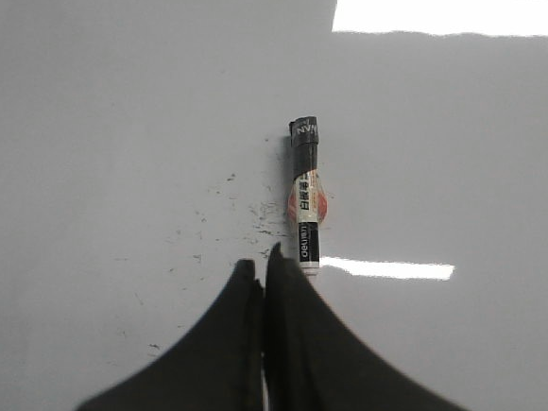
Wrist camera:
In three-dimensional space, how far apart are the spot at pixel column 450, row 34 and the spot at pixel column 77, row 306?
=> My estimate is 35.9 centimeters.
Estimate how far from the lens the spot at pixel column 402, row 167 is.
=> I'd say 36.5 centimeters.
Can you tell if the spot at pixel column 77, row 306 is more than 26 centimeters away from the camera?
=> Yep.
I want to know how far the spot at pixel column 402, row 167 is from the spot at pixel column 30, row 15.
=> My estimate is 32.9 centimeters.
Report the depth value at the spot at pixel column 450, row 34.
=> Looks like 38.0 centimeters.
